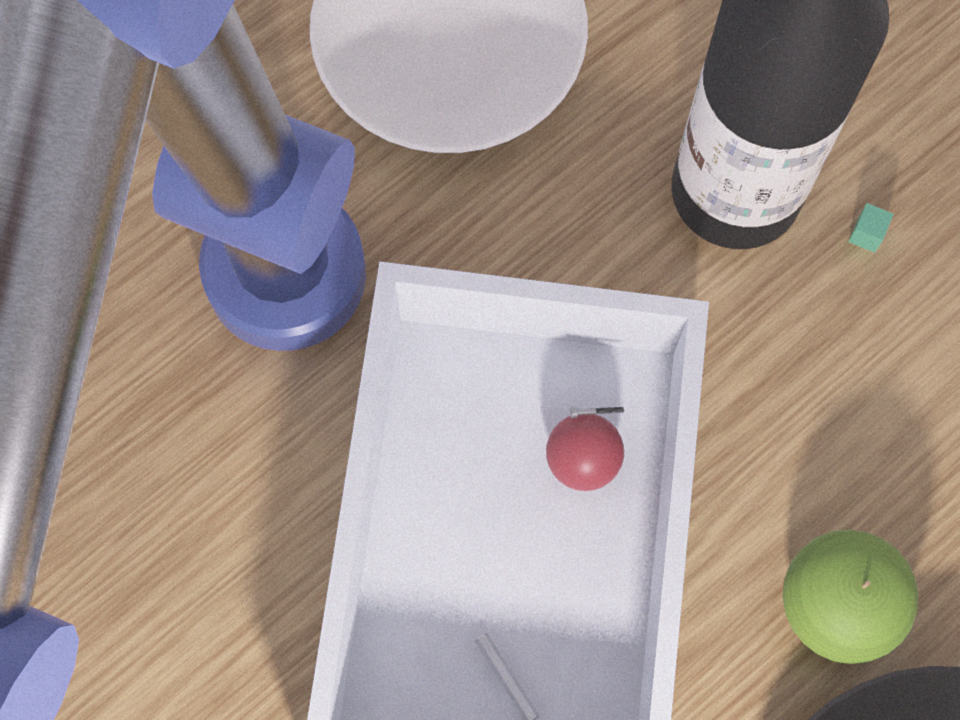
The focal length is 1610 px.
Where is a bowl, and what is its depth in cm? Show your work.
Location: (448, 66)
Edges: (320, 76), (576, 76)
Span in pixels = 576 - 320 = 256 px
Real span ≈ 16.6 cm
Distance from the camera = focal length * real span / span in pixels = 1610 * 16.6 / 256 = 104.4 cm
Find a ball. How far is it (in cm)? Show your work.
Location: (585, 452)
Edges: (546, 452), (623, 452)
Span in pixels = 623 - 546 = 77 px
Real span ≈ 4.7 cm
Distance from the camera = focal length * real span / span in pixels = 1610 * 4.7 / 77 = 98.3 cm
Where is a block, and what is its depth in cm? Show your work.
Location: (871, 227)
Edges: (862, 247), (879, 208)
Span in pixels = sqrt((879 - 862)^2 + (247 - 208)^2) = 43 px
Real span ≈ 2.8 cm
Distance from the camera = focal length * real span / span in pixels = 1610 * 2.8 / 43 = 104.8 cm
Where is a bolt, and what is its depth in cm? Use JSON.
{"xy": [594, 411], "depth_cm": 97.7}
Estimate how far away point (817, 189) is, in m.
1.07
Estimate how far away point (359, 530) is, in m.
0.94
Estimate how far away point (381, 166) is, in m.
1.07
